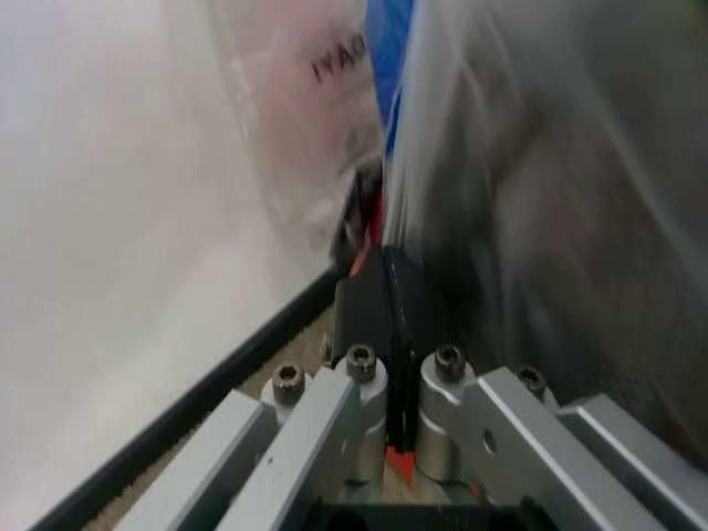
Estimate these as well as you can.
the spot at column 39, row 493 z distance from camera ... 37.6 cm
the baseboard seen at column 188, row 416 range from camera ... 45.6 cm
